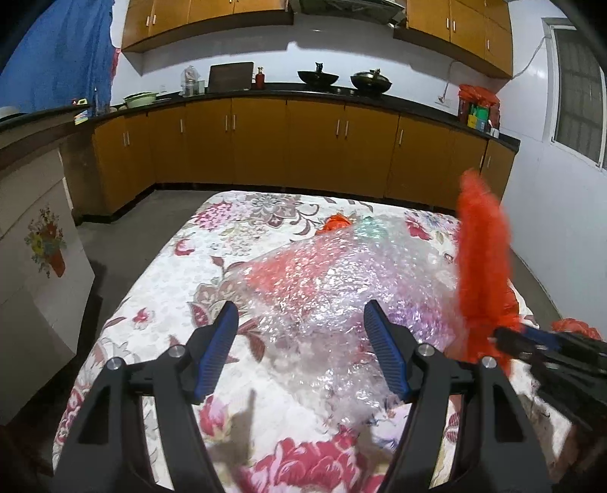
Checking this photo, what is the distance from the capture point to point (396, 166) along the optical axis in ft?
4.868

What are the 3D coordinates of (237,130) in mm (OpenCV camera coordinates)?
(-445, -805, 1416)

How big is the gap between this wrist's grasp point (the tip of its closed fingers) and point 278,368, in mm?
79

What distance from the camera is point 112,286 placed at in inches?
32.60

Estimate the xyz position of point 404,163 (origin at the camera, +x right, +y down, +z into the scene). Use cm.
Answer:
(72.4, -59.7, 145.9)

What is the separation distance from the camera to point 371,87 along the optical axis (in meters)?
1.332

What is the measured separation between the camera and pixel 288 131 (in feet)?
4.616

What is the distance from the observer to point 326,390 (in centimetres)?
15.7

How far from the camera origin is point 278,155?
151.0cm

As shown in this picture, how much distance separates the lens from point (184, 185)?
1.708 metres

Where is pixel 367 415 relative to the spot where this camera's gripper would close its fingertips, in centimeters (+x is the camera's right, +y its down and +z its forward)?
(5.0, 9.3, 0.8)

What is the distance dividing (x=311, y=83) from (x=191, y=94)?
1056 millimetres

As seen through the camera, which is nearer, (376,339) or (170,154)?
(376,339)

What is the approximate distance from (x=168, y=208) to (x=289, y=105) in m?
1.089

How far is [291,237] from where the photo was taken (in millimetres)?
330

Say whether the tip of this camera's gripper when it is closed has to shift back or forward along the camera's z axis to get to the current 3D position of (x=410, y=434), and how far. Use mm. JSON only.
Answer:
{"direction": "back", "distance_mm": 91}

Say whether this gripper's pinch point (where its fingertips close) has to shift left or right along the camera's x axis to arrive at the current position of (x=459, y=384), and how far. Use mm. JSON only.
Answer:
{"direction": "right", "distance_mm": 54}

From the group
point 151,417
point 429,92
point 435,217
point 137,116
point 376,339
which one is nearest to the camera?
point 376,339

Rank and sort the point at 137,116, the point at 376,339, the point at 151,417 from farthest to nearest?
the point at 137,116, the point at 151,417, the point at 376,339

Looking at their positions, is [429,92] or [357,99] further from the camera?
[429,92]

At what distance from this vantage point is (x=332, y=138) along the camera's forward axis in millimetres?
1416

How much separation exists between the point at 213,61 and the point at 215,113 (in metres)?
0.823

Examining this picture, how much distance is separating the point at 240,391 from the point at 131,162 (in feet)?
6.041

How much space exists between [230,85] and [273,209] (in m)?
1.911

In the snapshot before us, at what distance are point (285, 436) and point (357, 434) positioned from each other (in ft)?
0.171

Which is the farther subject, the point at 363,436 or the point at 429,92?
the point at 429,92

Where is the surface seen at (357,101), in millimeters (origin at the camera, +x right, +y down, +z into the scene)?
(361, -943, 1263)
